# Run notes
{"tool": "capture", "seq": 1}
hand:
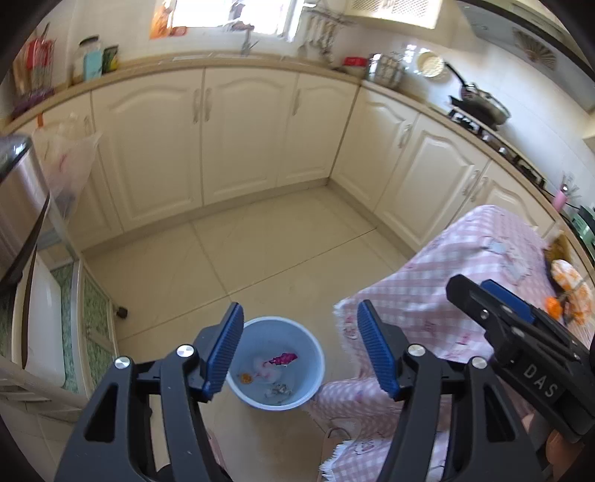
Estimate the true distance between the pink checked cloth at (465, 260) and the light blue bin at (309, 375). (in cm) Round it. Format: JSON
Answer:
{"estimate_cm": 51}
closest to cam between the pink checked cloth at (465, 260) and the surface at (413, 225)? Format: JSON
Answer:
{"estimate": "pink checked cloth at (465, 260)"}
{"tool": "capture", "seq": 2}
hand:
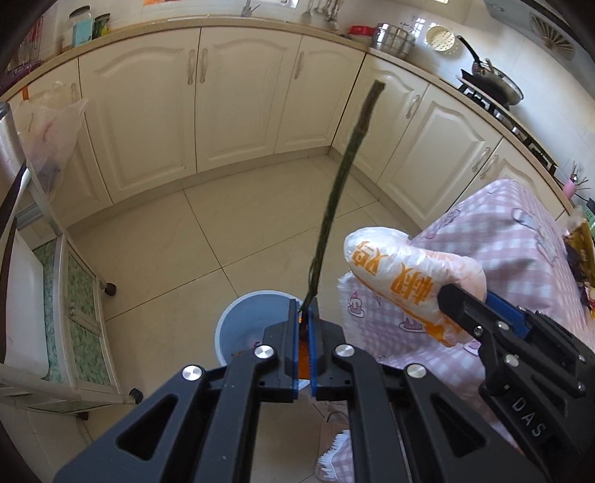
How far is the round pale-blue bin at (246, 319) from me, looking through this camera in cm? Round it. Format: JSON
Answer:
{"estimate_cm": 61}
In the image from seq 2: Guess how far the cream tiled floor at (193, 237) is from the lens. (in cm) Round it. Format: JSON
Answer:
{"estimate_cm": 88}
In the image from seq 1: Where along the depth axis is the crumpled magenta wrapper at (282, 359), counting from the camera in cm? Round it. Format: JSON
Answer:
{"estimate_cm": 68}
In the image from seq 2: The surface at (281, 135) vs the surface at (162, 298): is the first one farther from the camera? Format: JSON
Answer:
{"estimate": true}
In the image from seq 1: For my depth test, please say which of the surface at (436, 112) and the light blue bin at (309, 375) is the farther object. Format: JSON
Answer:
{"estimate": "surface at (436, 112)"}
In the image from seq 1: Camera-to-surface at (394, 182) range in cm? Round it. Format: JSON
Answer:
{"estimate_cm": 114}
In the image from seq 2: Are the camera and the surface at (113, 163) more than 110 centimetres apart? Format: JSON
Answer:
{"estimate": false}
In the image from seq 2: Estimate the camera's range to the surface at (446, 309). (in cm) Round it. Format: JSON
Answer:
{"estimate_cm": 11}
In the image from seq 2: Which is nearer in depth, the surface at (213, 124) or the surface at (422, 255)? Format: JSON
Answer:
{"estimate": "surface at (422, 255)"}
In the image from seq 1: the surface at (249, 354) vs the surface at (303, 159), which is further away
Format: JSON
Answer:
{"estimate": "surface at (303, 159)"}
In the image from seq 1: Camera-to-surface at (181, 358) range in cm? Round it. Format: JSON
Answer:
{"estimate_cm": 7}
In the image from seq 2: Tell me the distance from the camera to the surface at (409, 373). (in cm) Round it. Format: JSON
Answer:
{"estimate_cm": 6}
